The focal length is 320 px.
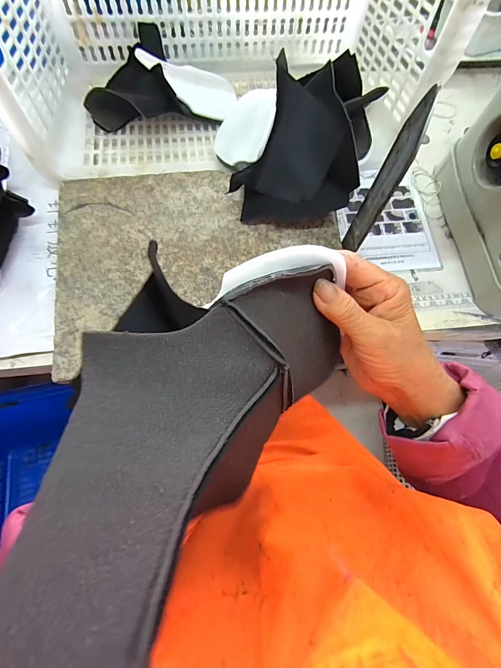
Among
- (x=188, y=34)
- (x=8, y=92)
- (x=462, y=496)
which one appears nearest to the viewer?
(x=462, y=496)

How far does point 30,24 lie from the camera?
435 millimetres

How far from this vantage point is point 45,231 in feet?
1.536

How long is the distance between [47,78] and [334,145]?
0.426m

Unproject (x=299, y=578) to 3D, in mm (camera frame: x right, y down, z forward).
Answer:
(27, 136, 175)

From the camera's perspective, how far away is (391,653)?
106 mm

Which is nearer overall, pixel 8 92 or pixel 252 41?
pixel 8 92

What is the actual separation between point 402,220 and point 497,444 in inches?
15.78

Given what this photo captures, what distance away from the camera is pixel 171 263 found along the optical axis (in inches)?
17.14

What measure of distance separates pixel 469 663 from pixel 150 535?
0.154m

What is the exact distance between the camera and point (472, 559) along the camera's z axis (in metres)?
0.173

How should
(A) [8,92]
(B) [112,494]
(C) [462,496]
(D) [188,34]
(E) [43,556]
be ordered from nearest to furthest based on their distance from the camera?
(E) [43,556], (B) [112,494], (C) [462,496], (A) [8,92], (D) [188,34]

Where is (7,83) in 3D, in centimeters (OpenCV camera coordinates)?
(-28.9, -29.9, 38.3)

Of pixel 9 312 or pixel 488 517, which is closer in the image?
pixel 488 517

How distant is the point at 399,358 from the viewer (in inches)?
8.44

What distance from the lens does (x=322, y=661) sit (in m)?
0.111

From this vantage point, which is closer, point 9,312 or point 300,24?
point 9,312

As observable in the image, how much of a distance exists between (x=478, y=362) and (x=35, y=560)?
48.07 inches

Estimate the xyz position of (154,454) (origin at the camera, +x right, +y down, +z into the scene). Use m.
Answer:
(-0.050, 0.063, 0.165)

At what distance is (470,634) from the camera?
0.148m

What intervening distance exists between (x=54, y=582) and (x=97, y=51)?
71.8 centimetres

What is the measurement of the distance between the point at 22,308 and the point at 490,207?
2.125 ft

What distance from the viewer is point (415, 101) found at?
0.463m
